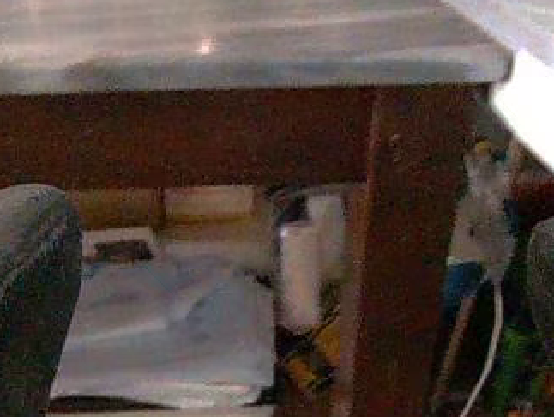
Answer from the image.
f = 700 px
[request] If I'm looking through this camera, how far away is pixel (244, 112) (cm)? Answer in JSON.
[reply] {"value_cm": 42.7}
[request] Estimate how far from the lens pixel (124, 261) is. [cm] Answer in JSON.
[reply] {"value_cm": 95.4}
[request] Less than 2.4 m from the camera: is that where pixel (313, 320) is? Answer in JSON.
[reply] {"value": true}
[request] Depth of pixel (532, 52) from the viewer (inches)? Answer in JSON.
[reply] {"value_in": 15.6}
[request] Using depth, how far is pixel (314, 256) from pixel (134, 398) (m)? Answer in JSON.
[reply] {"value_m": 0.315}
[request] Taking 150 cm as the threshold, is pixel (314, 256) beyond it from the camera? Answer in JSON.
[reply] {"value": false}
